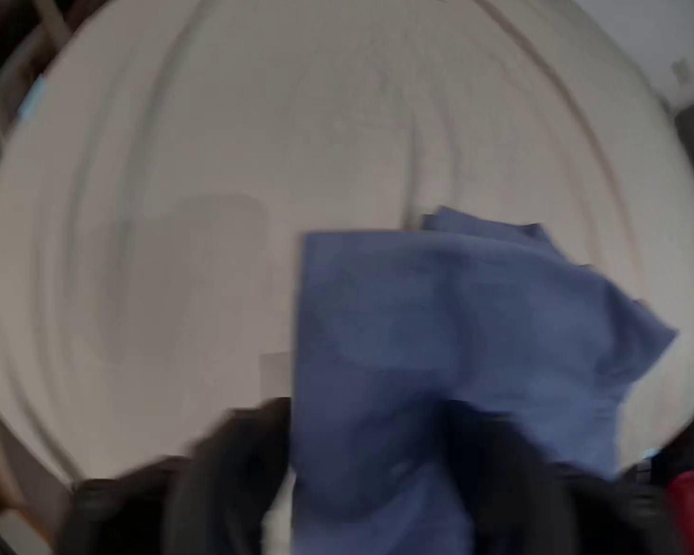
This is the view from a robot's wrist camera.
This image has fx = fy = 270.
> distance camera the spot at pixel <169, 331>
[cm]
I'd say 13.2 cm.
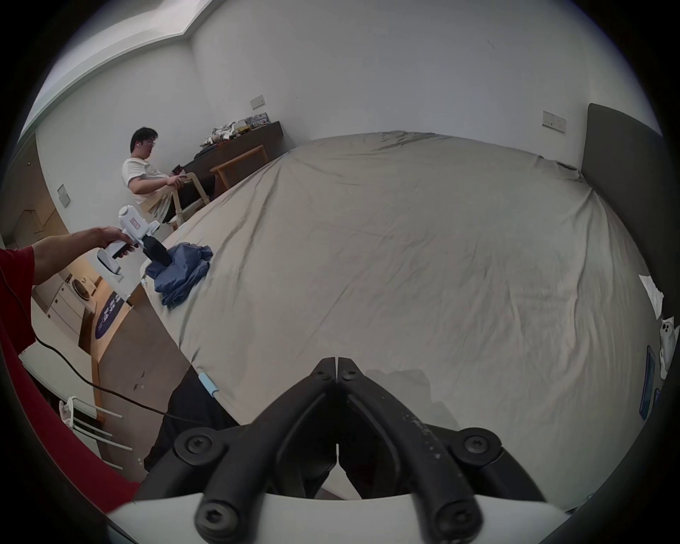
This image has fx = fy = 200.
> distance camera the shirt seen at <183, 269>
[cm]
I'd say 39.1 cm.
